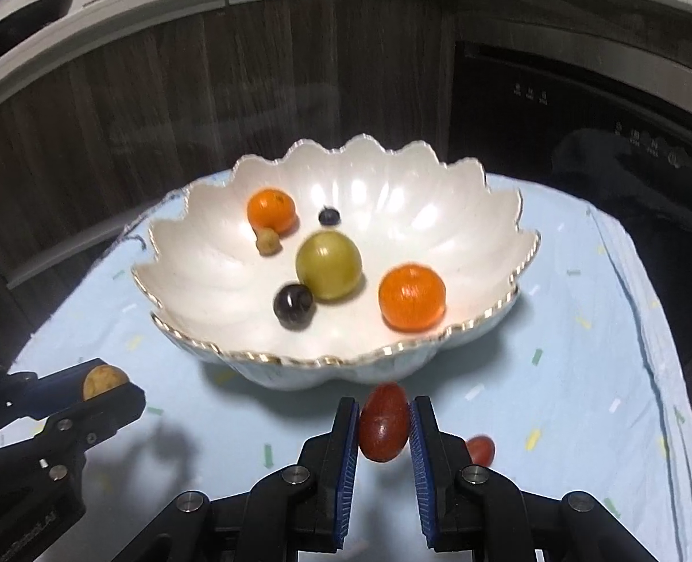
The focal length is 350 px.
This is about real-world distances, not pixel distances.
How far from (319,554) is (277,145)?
60.9 cm

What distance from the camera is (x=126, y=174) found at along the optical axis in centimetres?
51.3

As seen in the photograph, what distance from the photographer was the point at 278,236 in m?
0.31

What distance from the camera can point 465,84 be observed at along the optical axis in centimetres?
55.7

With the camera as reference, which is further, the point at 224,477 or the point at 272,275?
the point at 272,275

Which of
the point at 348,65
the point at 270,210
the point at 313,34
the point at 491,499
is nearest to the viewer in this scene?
the point at 491,499

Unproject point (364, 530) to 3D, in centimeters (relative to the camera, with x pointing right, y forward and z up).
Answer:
(0.6, 14.1, -11.9)

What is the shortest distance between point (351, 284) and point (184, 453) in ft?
0.51

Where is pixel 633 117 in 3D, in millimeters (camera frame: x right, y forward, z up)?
(332, 288, 210)

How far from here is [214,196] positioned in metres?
0.31

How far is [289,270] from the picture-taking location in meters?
0.29

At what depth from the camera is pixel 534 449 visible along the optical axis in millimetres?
160

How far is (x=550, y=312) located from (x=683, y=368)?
28.8 centimetres

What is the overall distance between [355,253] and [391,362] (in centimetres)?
11.1

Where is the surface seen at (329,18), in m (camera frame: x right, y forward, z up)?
(-0.041, 0.483, 0.446)

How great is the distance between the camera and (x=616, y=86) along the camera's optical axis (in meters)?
0.29

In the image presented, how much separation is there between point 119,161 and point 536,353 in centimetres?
64.3

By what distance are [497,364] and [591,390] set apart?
68 millimetres

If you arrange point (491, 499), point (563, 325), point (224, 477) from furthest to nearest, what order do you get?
point (563, 325) > point (224, 477) > point (491, 499)

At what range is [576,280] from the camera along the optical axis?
0.849 ft

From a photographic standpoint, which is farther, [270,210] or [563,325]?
[270,210]

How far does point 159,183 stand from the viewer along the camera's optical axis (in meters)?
0.55

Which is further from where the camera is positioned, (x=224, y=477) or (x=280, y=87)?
(x=280, y=87)
